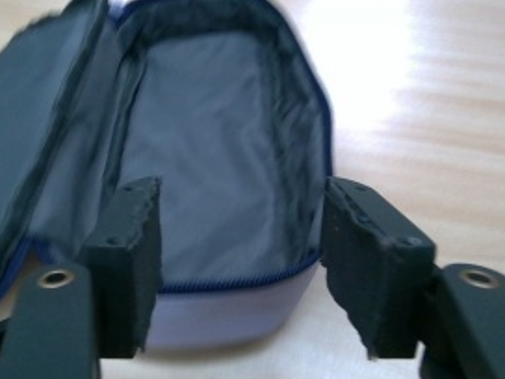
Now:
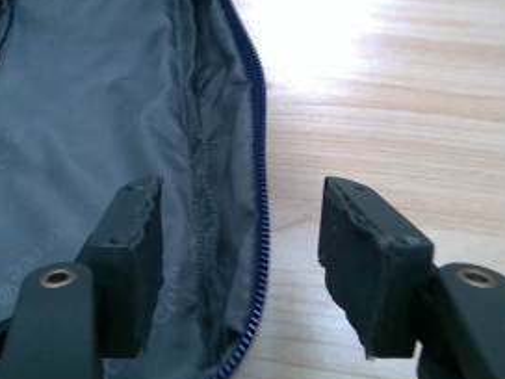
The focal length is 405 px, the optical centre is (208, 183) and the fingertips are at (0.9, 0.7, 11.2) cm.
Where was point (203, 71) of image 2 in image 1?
[284, 104]
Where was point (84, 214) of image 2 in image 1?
[202, 192]
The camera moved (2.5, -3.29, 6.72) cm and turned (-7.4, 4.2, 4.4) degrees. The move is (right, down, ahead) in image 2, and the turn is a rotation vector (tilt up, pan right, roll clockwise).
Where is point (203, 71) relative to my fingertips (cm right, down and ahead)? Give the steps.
Same point in image 1: (284, 104)
Lens distortion: small
Without the rotation = (284, 104) rotated by (7.4, -4.2, -4.4) degrees = (247, 44)
Disparity in x = 247 - 203 = 44 px
Pixels from centre = 247 - 208 = 39 px
Depth = (focal length * move right - pixels from centre * move ahead) / disparity = (405 * 2.5 - 39 * 6.72) / 44 = (1012.5 - 262.08) / 44 = 750.42 / 44 = 17.1 cm
Right of the camera = (x - centre x) * depth / focal length = (203 - 208) * 17.1 / 405 = -0.2 cm
Down from the camera = (y - centre y) * depth / focal length = (71 - 183) * 17.1 / 405 = -4.7 cm
Offset = (right, down, depth) - fingertips = (-0.2, -4.7, 17.1) - (0.9, 0.7, 11.2) = (-1.1, -5.4, 5.9) cm
Between the fingers? no
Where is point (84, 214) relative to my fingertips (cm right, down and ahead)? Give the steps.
Same point in image 1: (202, 192)
Lens distortion: small
Without the rotation = (202, 192) rotated by (7.4, -4.2, -4.4) degrees = (171, 141)
Disparity in x = 171 - 84 = 87 px
Pixels from centre = 171 - 208 = -37 px
Depth = (focal length * move right - pixels from centre * move ahead) / disparity = (405 * 2.5 - (-37) * 6.72) / 87 = (1012.5 - (-248.64)) / 87 = 1261.14 / 87 = 14.5 cm
Right of the camera = (x - centre x) * depth / focal length = (84 - 208) * 14.5 / 405 = -4.4 cm
Down from the camera = (y - centre y) * depth / focal length = (214 - 183) * 14.5 / 405 = 1.1 cm
Offset = (right, down, depth) - fingertips = (-4.4, 1.1, 14.5) - (0.9, 0.7, 11.2) = (-5.3, 0.4, 3.3) cm
Between the fingers? no
